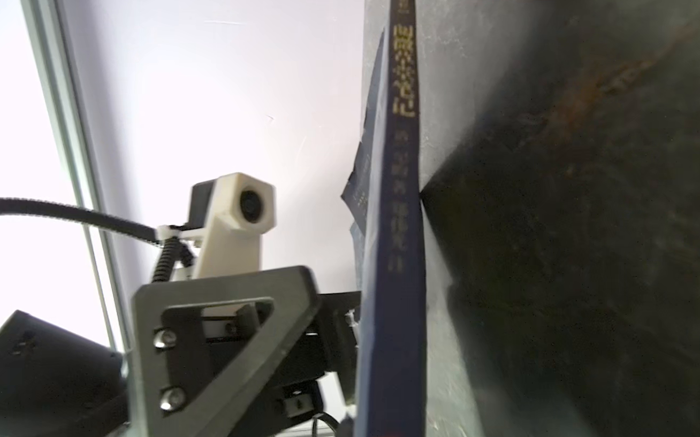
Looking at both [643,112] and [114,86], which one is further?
[114,86]

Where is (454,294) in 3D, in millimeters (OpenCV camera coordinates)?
(53, 36, 176)

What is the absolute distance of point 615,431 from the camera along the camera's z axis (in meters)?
0.080

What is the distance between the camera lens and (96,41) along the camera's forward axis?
483mm

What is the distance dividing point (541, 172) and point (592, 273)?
0.034 metres

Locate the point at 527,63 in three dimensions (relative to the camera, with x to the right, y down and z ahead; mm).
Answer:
(58, -47, 116)

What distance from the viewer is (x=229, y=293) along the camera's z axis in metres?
0.135

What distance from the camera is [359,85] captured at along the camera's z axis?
0.507m

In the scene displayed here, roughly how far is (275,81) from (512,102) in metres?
0.434

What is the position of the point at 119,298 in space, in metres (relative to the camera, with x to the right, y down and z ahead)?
(-0.356, 0.117, 0.579)

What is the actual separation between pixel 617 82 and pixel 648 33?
1.0cm

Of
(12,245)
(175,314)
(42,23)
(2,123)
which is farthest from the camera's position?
(12,245)

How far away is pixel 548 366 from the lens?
104 millimetres

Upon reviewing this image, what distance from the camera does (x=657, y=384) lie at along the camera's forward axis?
70mm

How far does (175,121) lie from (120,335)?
329 mm

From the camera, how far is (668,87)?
0.226ft

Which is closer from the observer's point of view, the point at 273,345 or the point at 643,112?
the point at 643,112

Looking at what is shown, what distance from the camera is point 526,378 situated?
4.56 inches

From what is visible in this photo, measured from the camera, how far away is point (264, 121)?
1.714 feet

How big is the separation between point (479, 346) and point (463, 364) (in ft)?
0.068

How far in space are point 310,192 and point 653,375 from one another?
0.507 m

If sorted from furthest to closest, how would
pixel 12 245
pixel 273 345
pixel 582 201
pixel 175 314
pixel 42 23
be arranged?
pixel 12 245
pixel 42 23
pixel 175 314
pixel 273 345
pixel 582 201
